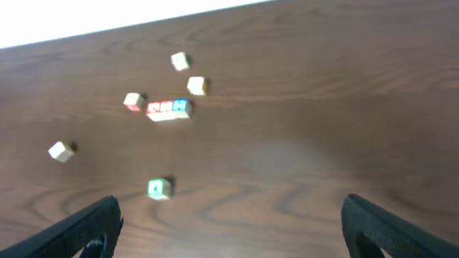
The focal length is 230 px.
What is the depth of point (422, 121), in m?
0.398
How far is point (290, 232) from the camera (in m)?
0.364
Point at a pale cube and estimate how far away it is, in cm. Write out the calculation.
Pixel: (61, 153)
Edges: (53, 144), (67, 158)
Apparent size = sqrt((67 - 53)^2 + (158 - 144)^2) = 20 px
Physical size ≈ 4.4 cm
Distance = focal length * physical size / apparent size = 230 * 4.4 / 20 = 50.6 cm
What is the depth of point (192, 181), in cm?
44.2
